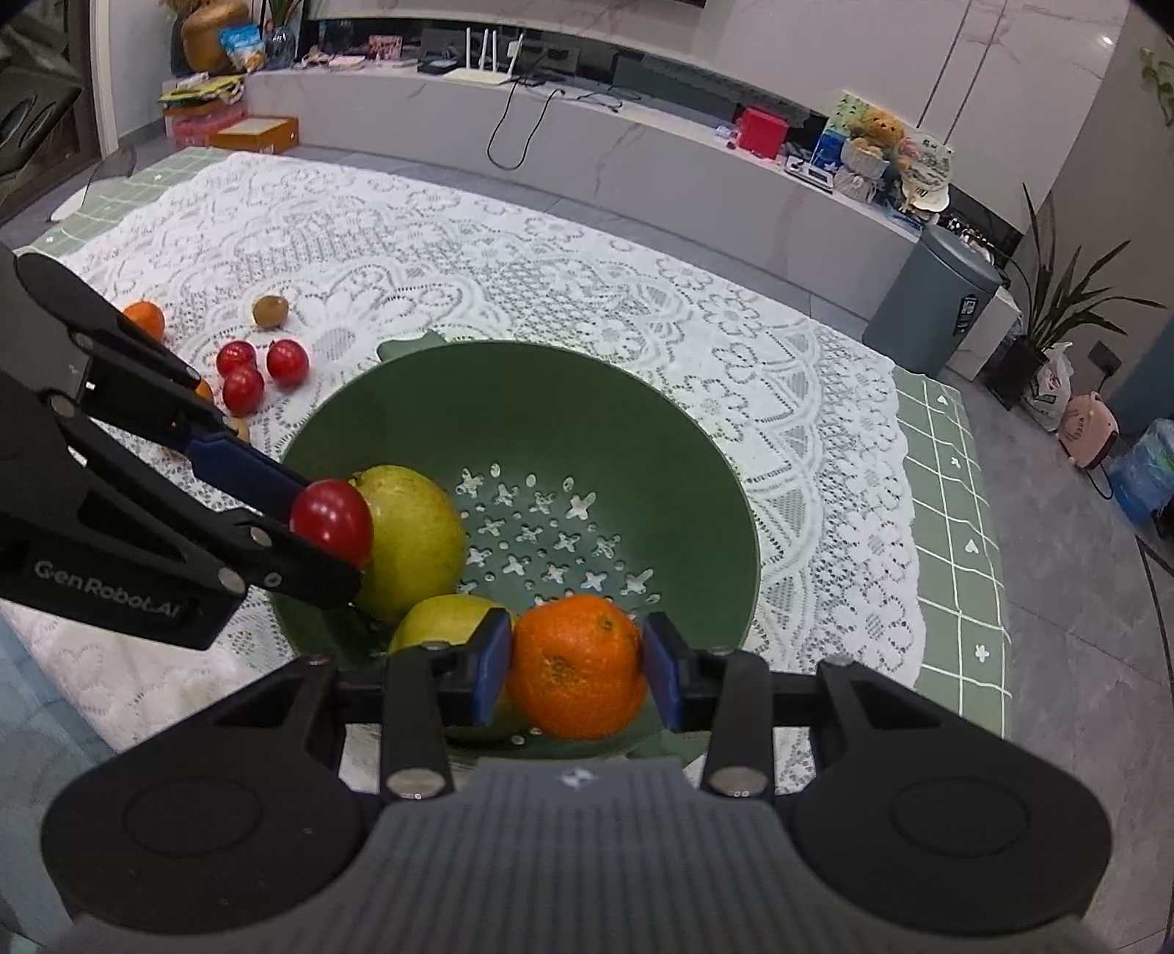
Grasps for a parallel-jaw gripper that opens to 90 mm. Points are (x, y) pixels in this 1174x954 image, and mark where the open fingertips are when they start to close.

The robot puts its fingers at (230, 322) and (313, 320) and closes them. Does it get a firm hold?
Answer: Yes

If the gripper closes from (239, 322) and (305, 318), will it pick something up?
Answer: Yes

